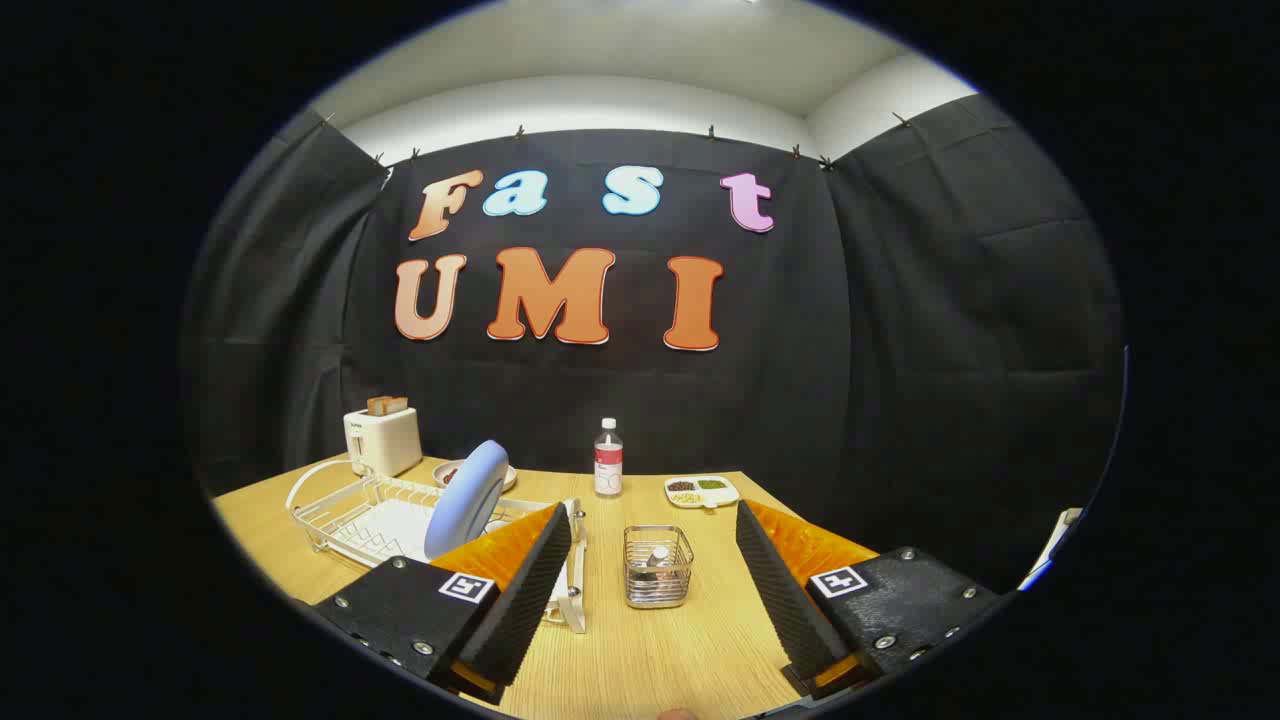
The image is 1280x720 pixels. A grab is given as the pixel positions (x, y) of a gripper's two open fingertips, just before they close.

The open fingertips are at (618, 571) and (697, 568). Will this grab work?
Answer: Yes

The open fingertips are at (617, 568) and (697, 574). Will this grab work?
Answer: Yes

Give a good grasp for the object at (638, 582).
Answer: [[618, 561], [694, 559]]

